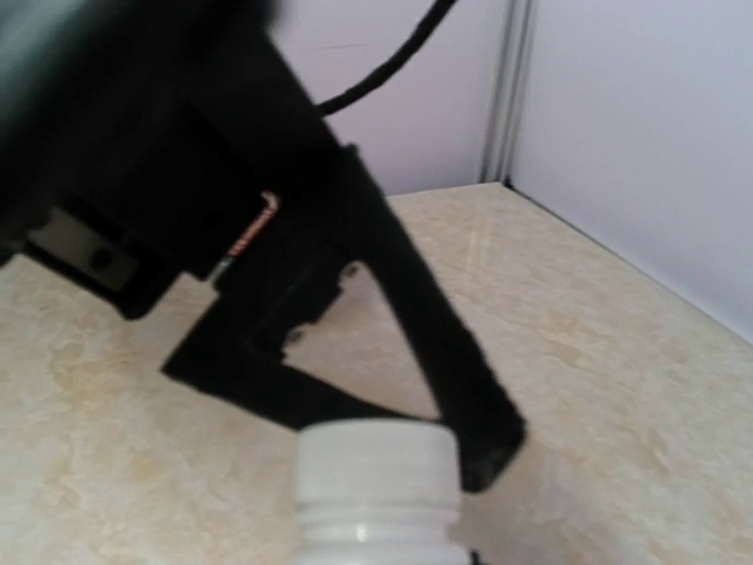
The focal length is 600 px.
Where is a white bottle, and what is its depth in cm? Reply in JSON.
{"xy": [378, 482], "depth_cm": 7.7}
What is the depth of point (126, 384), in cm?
41.5
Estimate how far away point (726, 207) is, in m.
0.56
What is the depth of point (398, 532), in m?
0.07
